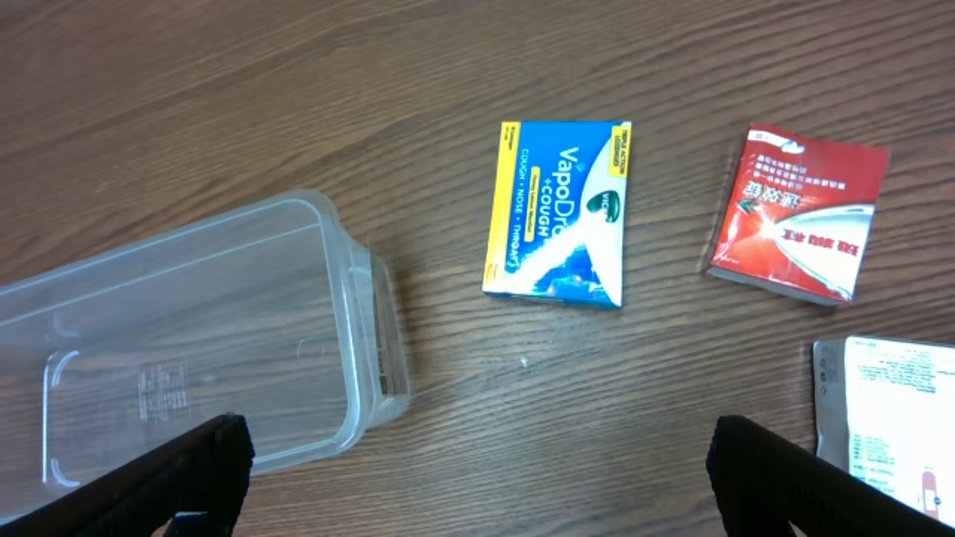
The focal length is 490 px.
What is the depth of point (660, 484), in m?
0.270
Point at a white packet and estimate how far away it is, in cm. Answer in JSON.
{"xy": [888, 418], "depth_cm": 22.2}
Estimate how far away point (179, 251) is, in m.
0.289
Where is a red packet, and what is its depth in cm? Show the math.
Pixel: (796, 214)
Edges: (774, 291), (812, 139)
Span in the image = √((812 − 774)² + (291 − 139)²) = 157 px
Actual span ≈ 8.7 cm
Depth = focal length × actual span ÷ span in the image = 490 × 8.7 ÷ 157 = 27.2 cm
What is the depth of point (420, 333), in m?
0.321
